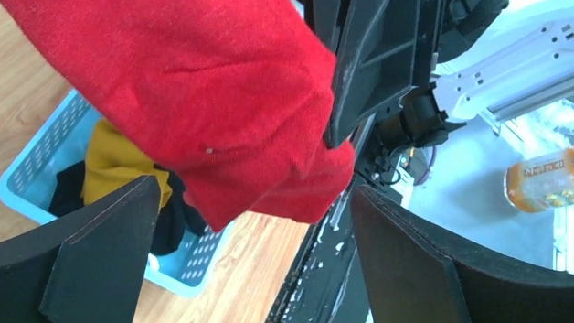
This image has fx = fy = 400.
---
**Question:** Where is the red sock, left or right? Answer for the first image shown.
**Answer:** Left

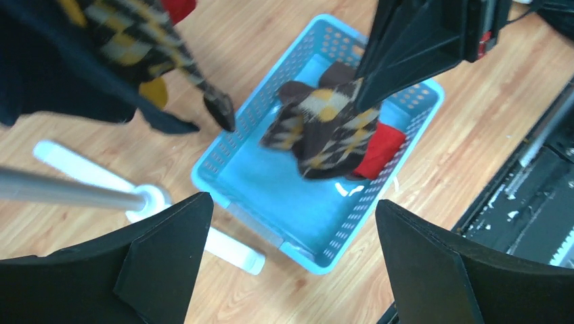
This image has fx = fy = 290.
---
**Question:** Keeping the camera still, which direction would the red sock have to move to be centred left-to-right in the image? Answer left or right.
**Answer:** Left

